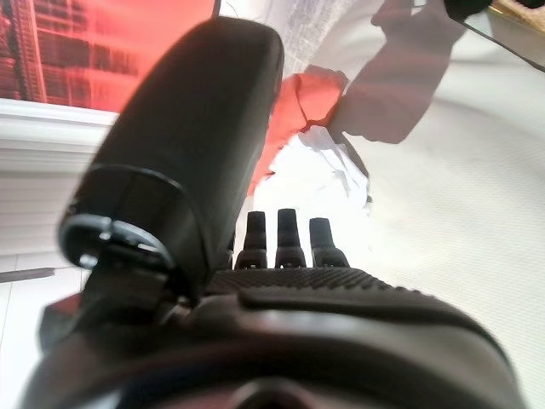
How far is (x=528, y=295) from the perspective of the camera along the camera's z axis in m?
0.213

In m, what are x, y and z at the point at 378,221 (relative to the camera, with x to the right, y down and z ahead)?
(0.153, 0.024, 0.314)

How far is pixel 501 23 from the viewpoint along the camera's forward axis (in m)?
0.348

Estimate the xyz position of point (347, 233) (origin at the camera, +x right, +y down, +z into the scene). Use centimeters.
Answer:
(12.6, 4.2, 33.9)

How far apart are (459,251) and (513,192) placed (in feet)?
0.234

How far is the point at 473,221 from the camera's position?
0.250 metres

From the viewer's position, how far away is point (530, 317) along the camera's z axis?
8.22 inches

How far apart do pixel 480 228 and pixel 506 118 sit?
0.125 m

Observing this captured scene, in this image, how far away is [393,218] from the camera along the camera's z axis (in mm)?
301

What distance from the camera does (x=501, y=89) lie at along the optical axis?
0.286m

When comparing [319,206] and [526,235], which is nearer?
[526,235]

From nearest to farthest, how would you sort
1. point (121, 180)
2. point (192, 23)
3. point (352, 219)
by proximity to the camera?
point (121, 180), point (352, 219), point (192, 23)

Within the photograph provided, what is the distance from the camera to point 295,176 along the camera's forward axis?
353 mm

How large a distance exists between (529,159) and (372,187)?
0.462 ft

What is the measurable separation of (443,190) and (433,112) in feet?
0.323

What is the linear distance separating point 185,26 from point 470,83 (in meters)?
2.138

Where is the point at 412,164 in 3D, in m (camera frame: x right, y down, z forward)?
(0.184, -0.043, 0.298)

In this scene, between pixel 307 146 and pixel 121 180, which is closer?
pixel 121 180

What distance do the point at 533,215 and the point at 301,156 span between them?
0.229 meters

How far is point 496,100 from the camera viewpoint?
282mm

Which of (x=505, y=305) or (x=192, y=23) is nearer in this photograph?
(x=505, y=305)

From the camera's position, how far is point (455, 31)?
34.0 centimetres

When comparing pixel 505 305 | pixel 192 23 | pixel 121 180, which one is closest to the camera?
pixel 121 180
